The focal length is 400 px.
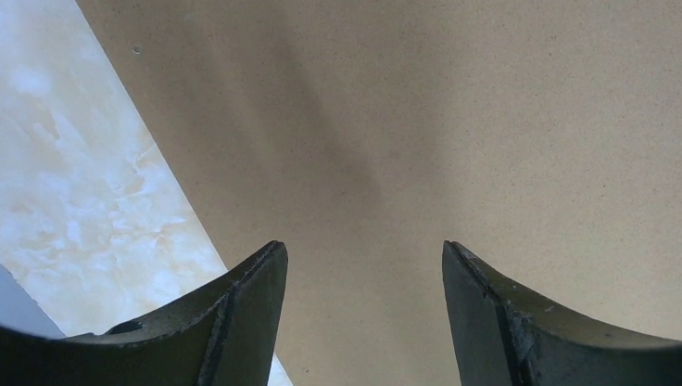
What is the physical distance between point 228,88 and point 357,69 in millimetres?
58

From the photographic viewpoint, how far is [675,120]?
169mm

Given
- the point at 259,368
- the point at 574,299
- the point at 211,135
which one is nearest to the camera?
the point at 259,368

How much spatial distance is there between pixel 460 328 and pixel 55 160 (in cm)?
20.6

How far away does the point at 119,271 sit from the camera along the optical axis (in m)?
0.232

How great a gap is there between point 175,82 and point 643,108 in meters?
0.208

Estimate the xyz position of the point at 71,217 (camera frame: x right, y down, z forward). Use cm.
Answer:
(-14.3, 1.3, 21.9)

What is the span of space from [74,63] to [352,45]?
0.124 meters

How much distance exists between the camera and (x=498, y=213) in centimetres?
19.7

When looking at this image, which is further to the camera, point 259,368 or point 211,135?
point 211,135

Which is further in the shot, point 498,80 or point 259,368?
point 498,80

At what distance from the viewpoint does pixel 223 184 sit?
0.202 meters

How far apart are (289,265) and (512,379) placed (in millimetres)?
156

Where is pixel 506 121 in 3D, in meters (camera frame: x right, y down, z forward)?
(0.075, -0.032, 0.176)

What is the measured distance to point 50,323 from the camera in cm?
25.6

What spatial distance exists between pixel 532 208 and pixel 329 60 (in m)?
0.121

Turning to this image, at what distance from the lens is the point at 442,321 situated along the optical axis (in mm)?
230

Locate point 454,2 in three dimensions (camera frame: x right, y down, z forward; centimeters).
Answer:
(4.6, -7.6, 15.8)

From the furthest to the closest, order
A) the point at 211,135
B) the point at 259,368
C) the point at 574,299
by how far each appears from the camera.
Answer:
the point at 574,299 > the point at 211,135 > the point at 259,368

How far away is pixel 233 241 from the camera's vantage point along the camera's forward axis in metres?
0.216

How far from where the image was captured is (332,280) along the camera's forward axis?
22.2 centimetres

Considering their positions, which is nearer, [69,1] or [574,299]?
[69,1]

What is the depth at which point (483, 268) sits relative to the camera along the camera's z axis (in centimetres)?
11.0
